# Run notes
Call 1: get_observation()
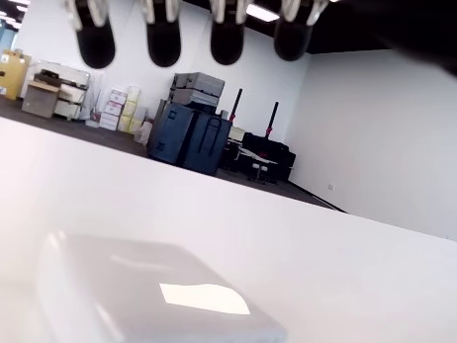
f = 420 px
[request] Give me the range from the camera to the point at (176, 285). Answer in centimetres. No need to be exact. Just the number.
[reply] 12
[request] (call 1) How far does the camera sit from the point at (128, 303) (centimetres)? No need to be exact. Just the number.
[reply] 10
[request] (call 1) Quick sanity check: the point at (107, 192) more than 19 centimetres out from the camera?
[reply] yes
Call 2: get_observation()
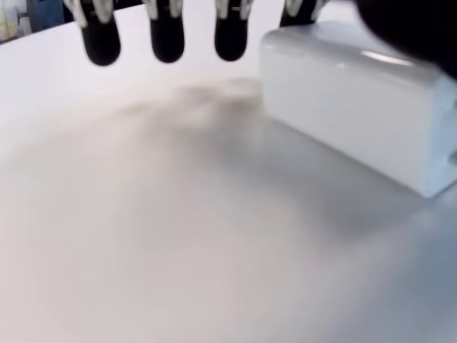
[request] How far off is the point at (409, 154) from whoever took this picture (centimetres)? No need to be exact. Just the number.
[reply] 9
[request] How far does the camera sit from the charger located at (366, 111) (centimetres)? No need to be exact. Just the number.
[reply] 9
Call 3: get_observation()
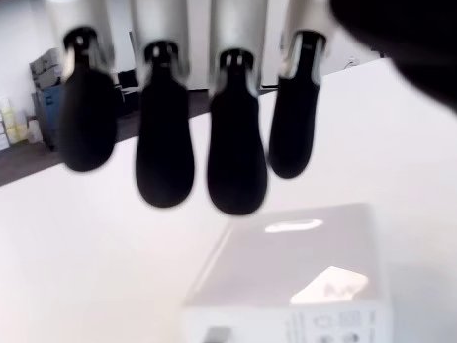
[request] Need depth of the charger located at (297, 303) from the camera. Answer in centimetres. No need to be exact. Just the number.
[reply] 10
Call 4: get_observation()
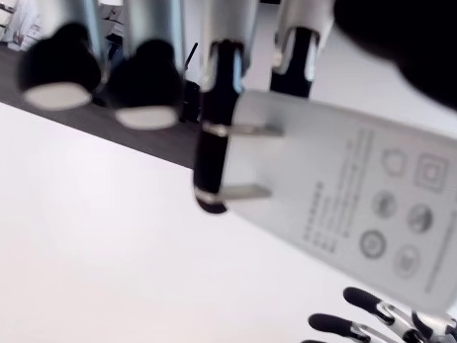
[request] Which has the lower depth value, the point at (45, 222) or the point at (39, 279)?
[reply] point at (39, 279)
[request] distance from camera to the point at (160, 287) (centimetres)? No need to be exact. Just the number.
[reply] 31
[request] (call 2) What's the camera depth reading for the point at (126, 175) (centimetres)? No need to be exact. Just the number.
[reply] 11
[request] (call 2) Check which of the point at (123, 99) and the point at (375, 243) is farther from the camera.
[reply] point at (123, 99)
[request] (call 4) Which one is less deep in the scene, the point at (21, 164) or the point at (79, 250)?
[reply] point at (79, 250)
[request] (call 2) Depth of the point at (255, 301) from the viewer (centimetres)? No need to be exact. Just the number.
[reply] 7
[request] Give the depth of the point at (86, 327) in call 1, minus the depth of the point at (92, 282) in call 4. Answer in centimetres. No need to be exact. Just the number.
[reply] -17
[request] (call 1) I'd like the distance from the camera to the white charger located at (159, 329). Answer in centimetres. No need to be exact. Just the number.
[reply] 9
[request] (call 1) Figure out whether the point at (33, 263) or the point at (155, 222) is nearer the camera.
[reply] point at (33, 263)
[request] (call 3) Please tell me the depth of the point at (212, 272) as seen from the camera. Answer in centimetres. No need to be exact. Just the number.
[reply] 12
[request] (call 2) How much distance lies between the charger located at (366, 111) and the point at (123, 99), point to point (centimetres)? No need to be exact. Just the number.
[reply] 11
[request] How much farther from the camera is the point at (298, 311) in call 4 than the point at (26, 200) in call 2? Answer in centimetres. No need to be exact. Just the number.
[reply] 29
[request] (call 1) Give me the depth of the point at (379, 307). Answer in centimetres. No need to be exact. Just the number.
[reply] 26
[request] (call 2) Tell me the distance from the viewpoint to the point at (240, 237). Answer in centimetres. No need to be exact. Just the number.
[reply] 8
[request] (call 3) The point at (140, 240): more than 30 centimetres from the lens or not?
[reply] no
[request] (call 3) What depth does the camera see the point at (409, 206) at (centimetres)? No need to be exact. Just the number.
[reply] 20
